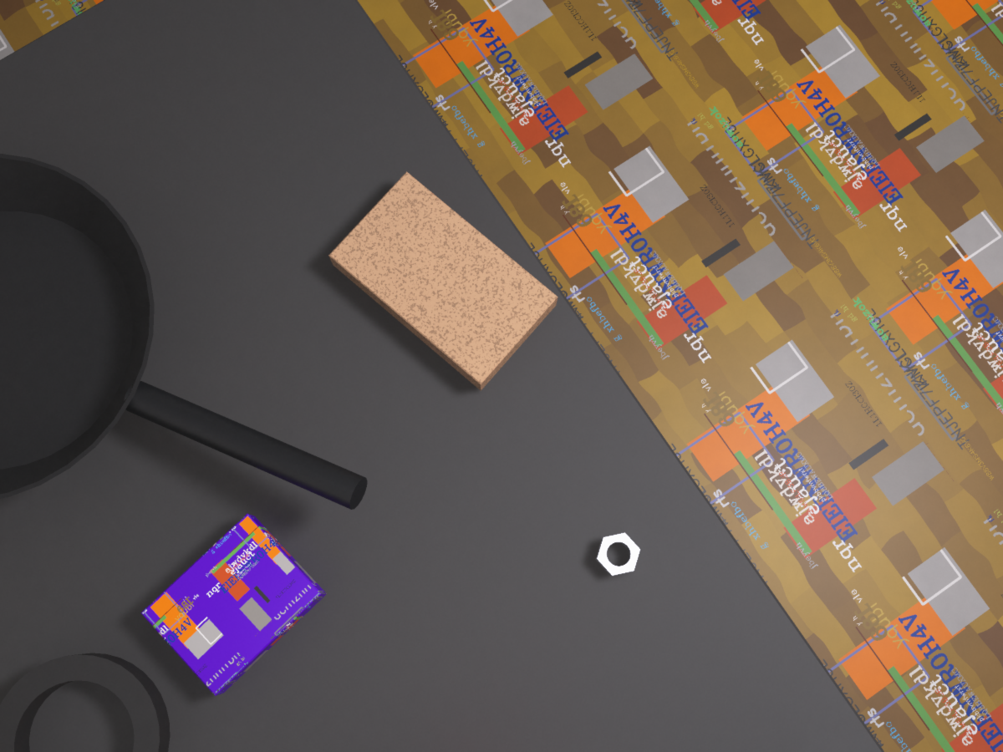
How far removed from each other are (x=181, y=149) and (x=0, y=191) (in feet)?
0.42

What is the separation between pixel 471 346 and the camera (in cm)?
77.2

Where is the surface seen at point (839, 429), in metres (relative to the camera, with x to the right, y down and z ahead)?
(0.426, 0.068, 1.424)

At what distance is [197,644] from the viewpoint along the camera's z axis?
2.396ft

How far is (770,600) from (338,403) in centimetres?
32.5

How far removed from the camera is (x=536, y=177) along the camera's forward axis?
148.6cm

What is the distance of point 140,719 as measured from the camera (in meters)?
0.72

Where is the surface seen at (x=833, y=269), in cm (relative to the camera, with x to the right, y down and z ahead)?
(43.1, -13.8, 146.5)

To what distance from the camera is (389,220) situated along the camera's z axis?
789 mm

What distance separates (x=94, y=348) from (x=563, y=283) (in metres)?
0.77

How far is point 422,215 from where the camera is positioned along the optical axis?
790 mm

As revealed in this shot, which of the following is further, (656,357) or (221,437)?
(656,357)

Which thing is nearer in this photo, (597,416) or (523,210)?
(597,416)

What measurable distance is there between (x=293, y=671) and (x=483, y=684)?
0.13 m

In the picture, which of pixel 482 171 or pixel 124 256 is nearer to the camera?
pixel 124 256

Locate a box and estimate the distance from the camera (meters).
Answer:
(233,604), 0.736 meters

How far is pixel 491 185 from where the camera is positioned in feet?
4.87

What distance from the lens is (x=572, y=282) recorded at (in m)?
1.46
